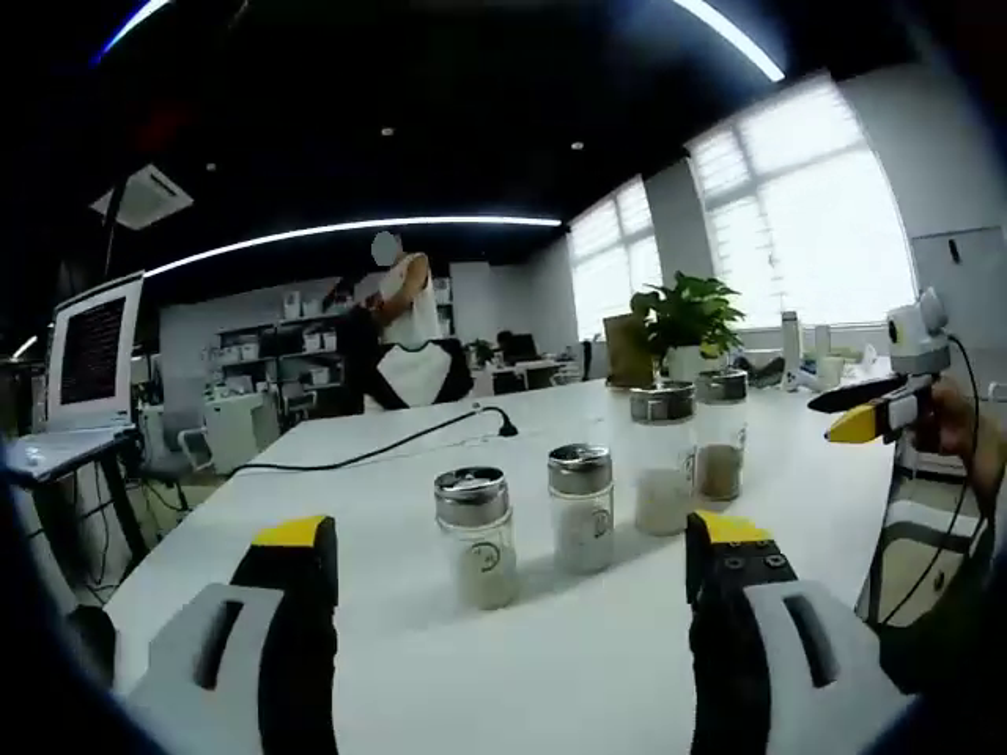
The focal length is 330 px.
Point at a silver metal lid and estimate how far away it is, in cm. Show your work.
Position in the image: (578, 464)
Endpoints: (549, 469), (611, 469)
Apparent size = 611 - 549 = 62 px
Actual size: about 4.0 cm
Depth = focal length * actual size / apparent size = 330 * 4.0 / 62 = 21.3 cm
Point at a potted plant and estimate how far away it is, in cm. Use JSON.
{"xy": [686, 321], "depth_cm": 89.8}
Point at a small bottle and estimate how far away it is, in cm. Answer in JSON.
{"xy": [582, 496], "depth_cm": 19.9}
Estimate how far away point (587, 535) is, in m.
0.201
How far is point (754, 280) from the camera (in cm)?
203.1
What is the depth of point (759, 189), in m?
1.745
